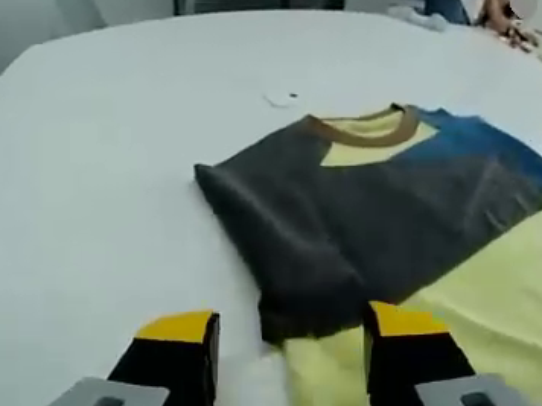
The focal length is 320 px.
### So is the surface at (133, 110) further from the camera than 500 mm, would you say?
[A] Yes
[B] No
[B] No

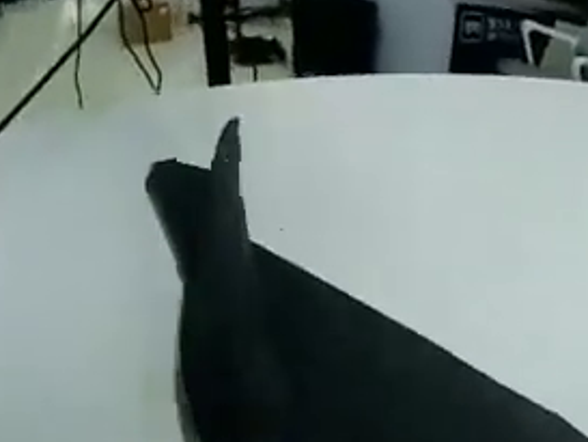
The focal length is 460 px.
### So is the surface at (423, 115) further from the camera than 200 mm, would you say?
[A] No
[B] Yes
[B] Yes

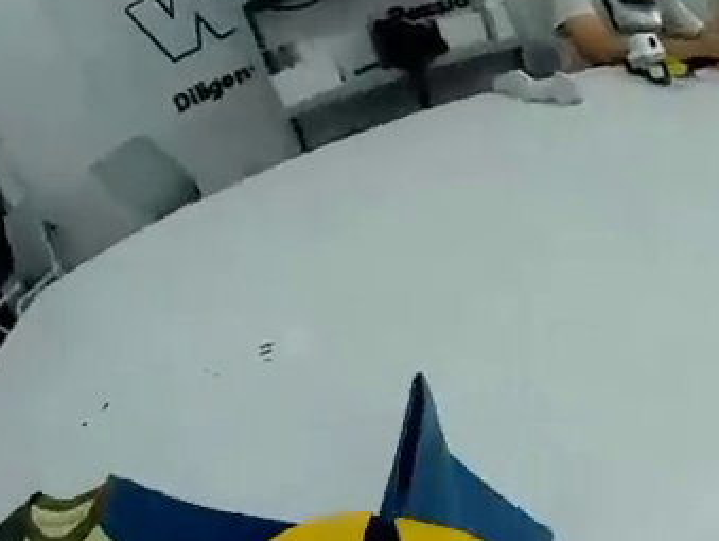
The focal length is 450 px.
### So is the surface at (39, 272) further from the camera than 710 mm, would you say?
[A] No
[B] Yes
[B] Yes

